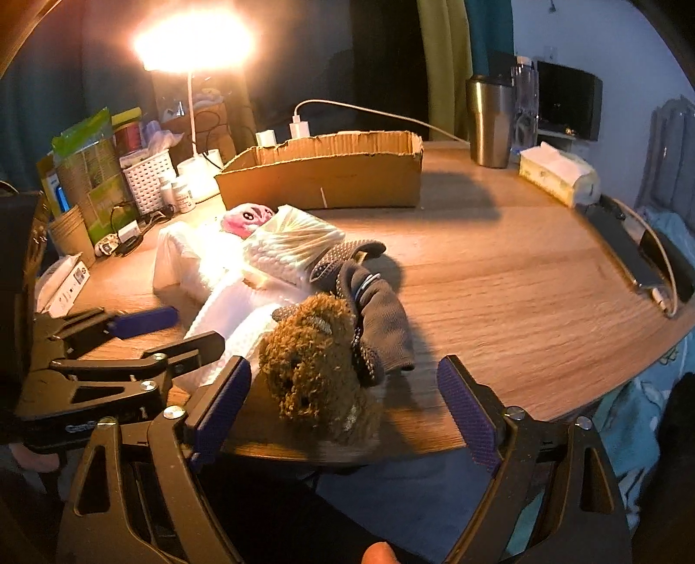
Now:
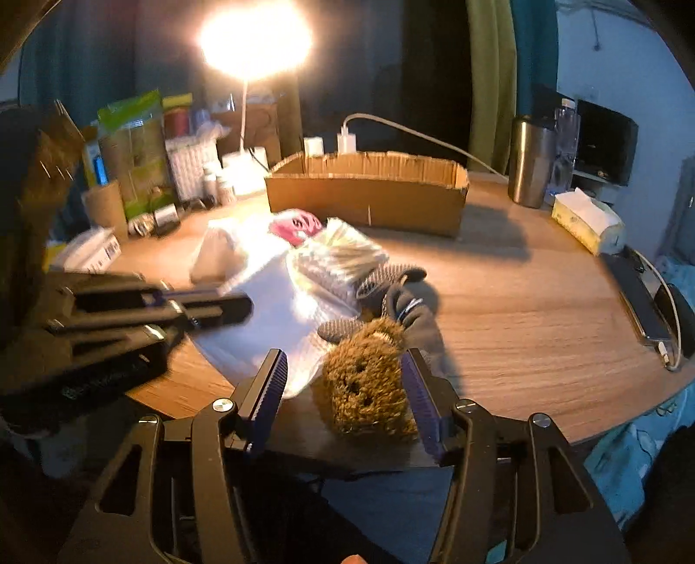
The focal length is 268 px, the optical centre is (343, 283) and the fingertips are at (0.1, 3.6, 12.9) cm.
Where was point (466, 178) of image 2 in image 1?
[420, 144]
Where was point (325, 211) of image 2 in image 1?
[279, 201]
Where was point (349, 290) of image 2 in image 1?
[301, 274]
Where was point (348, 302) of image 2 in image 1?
[301, 287]
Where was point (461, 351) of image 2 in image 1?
[433, 324]
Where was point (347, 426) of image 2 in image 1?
[291, 425]
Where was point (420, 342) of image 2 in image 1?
[379, 321]
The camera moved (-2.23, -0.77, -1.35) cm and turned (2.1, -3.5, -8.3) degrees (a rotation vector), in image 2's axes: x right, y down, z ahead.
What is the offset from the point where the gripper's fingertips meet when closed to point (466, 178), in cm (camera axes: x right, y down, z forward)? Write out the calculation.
In image 1: (420, 144)
Lens distortion: too large to triangulate
Estimated depth ≈ 28.2 cm
Right of the camera ≈ 14.9 cm
Down from the camera ≈ -12.8 cm
From the fingertips = (right, down, depth) − fingertips = (14.9, -12.8, 28.2) − (0.1, 3.6, 12.9) = (14.8, -16.4, 15.3) cm
Between the fingers? no
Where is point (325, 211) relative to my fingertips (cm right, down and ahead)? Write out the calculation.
In image 1: (279, 201)
Lens distortion: too large to triangulate
Estimated depth ≈ 33.7 cm
Right of the camera ≈ -2.3 cm
Down from the camera ≈ -9.3 cm
From the fingertips = (right, down, depth) − fingertips = (-2.3, -9.3, 33.7) − (0.1, 3.6, 12.9) = (-2.4, -12.9, 20.8) cm
Between the fingers? no
